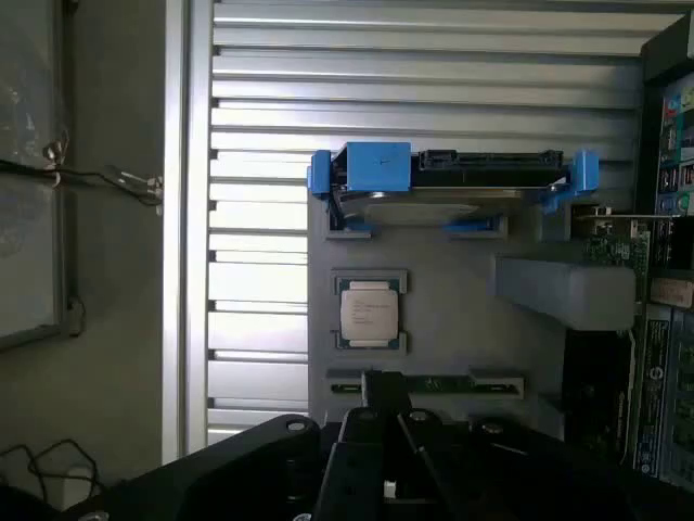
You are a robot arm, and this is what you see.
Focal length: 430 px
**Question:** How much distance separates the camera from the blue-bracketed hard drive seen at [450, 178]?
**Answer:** 17.8 cm or so.

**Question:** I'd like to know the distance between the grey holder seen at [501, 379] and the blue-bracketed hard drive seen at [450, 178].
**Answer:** I'd say 19.3 cm.

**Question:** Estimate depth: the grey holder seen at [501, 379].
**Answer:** The camera is 31.1 cm from the grey holder seen at [501, 379].

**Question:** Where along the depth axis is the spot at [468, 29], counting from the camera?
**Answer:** The spot at [468, 29] sits about 32.2 cm away.

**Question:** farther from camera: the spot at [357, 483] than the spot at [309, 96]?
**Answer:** No.

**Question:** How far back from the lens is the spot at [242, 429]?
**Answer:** It's 34.2 cm away.

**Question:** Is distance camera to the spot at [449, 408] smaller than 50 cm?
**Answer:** Yes.

